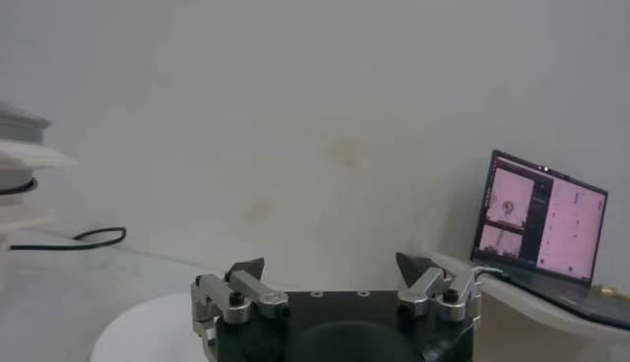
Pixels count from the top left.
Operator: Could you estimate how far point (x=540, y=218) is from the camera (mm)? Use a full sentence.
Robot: As far as I can tell, point (x=540, y=218) is 764 mm from the camera.
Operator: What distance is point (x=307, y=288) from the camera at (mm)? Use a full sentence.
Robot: Point (x=307, y=288) sits 745 mm from the camera.
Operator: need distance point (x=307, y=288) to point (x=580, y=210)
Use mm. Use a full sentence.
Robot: In the real scene, point (x=307, y=288) and point (x=580, y=210) are separated by 697 mm, point to point.
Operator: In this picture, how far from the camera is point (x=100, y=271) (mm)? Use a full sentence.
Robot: The photo places point (x=100, y=271) at a depth of 530 mm.
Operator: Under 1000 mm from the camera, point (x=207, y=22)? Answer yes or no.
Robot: Yes.
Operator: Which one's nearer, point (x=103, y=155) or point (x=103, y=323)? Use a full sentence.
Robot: Of the two, point (x=103, y=155) and point (x=103, y=323), the one nearest the camera is point (x=103, y=323).
